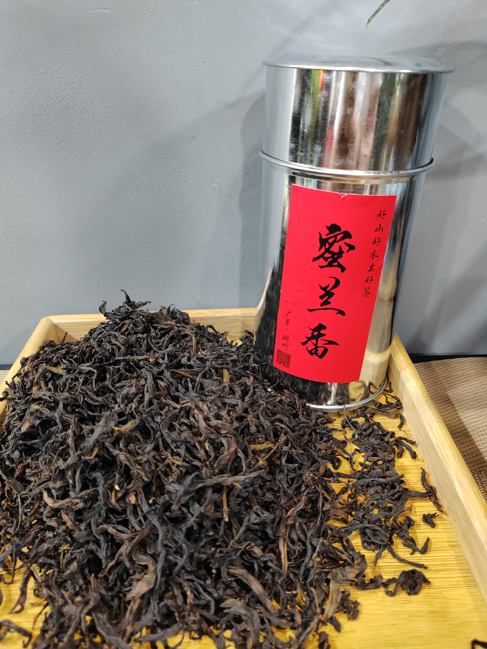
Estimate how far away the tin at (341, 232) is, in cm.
32.6
